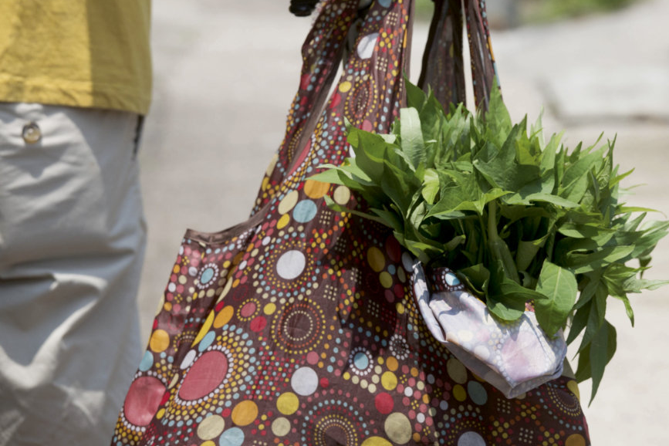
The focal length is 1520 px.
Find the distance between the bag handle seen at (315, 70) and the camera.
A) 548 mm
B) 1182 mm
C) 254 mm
B)
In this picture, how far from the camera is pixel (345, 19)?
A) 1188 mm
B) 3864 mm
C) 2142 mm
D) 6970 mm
A)
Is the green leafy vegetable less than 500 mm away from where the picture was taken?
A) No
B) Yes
A)
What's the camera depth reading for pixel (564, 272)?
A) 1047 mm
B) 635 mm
A)
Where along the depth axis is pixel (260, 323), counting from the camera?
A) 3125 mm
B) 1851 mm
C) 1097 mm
C)
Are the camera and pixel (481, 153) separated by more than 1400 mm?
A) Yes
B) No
B)
